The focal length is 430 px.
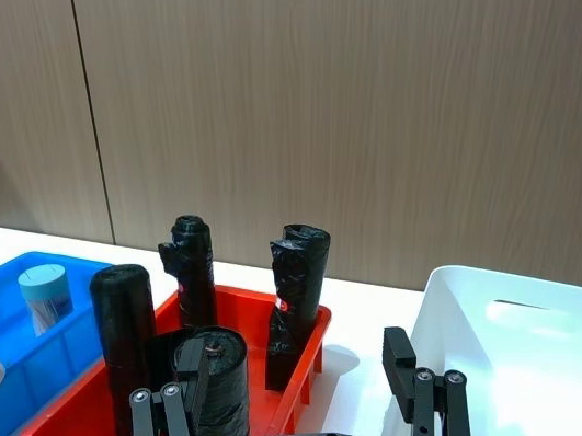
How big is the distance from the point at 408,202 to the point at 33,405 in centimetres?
48.6

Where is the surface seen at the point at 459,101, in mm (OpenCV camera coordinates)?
(203, -141, 519)

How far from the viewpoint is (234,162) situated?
63.8cm

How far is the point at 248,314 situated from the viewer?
1.609 feet

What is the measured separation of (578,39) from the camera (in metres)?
0.461

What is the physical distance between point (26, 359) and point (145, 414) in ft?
1.102

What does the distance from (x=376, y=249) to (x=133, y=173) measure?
405mm

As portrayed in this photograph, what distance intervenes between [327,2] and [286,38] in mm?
66

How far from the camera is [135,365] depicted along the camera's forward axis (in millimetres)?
349

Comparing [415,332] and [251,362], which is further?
[251,362]

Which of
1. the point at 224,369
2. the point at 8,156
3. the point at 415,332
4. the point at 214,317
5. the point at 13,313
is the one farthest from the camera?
the point at 8,156

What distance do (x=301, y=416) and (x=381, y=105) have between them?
0.374 m

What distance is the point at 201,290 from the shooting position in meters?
0.453

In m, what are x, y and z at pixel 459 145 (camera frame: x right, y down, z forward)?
(0.210, -0.091, 0.538)

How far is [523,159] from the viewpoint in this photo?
0.522 metres

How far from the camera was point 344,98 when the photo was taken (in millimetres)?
557

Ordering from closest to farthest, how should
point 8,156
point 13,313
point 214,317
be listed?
point 214,317
point 13,313
point 8,156

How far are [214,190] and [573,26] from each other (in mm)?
496

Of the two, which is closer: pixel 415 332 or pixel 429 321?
pixel 415 332

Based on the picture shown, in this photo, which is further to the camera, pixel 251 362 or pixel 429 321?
pixel 251 362

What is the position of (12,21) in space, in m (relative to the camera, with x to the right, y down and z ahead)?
(-0.431, -0.305, 0.652)

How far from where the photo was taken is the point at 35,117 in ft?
2.331

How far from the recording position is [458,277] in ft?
1.465
